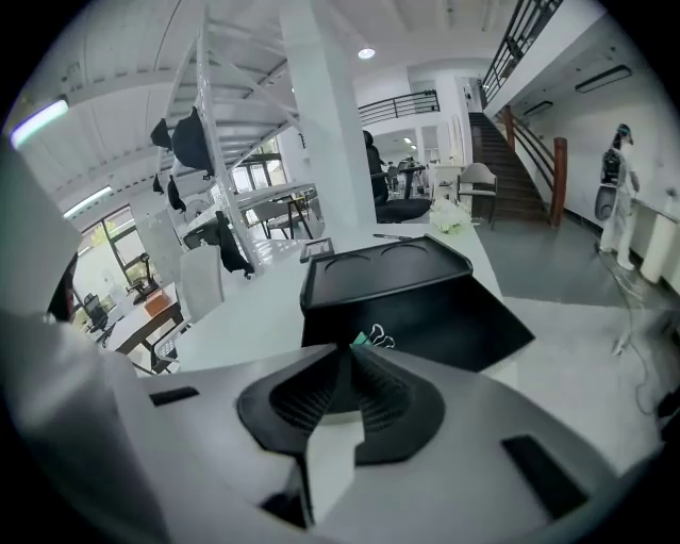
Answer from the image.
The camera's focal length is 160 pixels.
Operator: Is the surface at (243, 353) further away from the camera than the surface at (478, 242)? Write 1 for yes and 0 for no.
Robot: 0
Operator: Can the camera see the box right now? Write 1 for yes and 0 for no.
Robot: 1
